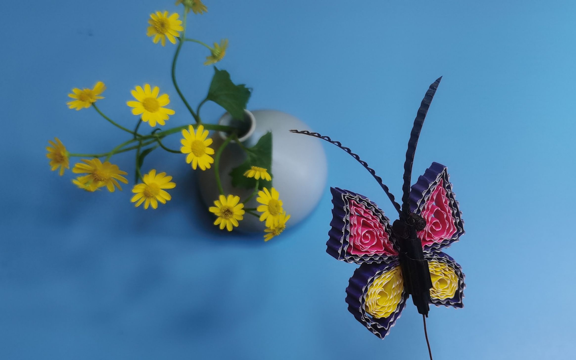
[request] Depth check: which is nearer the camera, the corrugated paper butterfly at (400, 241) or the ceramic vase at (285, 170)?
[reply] the corrugated paper butterfly
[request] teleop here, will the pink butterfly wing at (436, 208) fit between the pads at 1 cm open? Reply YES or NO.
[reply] NO
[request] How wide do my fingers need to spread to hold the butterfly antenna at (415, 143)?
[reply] 0.4 cm
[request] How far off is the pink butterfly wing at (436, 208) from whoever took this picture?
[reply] 36.9 cm
